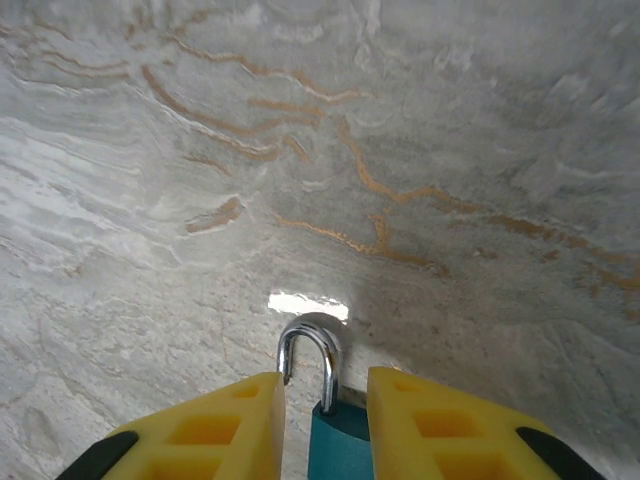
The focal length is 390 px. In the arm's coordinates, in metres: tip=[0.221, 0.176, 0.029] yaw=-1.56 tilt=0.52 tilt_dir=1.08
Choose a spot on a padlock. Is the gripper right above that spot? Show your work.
Padlock: pixel (334, 430)
Where the gripper would land: (351, 358)
Offset right in the image ≈ -0.001 m
Offset up in the image ≈ -0.017 m
Image right, in the arm's axes = (cos(yaw), sin(yaw)) = (cos(-1.56), sin(-1.56)) = (0.011, -1.000)
Image up, in the arm's axes = (-sin(yaw), cos(yaw)) = (1.000, 0.011)
Move = offset right * image right + offset up * image up = -0.001 * (0.011, -1.000) + (-0.017) * (1.000, 0.011) = (-0.017, 0.001) m
New position = tip + move = (0.221, 0.176) + (-0.017, 0.001) = (0.204, 0.177) m
Distance to move = sqrt((-0.017)^2 + 0.001^2) = 0.017 m
Lined up (within 0.02 m)? 0.017 < 0.02, so yes
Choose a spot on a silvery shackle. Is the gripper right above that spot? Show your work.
Silvery shackle: pixel (305, 345)
Where the gripper would land: (351, 358)
Offset right in the image ≈ -0.014 m
Offset up in the image ≈ 0.000 m
Image right, in the arm's axes = (cos(yaw), sin(yaw)) = (cos(-1.56), sin(-1.56)) = (0.011, -1.000)
Image up, in the arm's axes = (-sin(yaw), cos(yaw)) = (1.000, 0.011)
Move = offset right * image right + offset up * image up = -0.014 * (0.011, -1.000) + 0.000 * (1.000, 0.011) = (0.000, 0.014) m
New position = tip + move = (0.221, 0.176) + (0.000, 0.014) = (0.221, 0.190) m
Distance to move = sqrt(0.000^2 + 0.014^2) = 0.014 m
Lined up (within 0.02 m)? 0.014 < 0.02, so yes
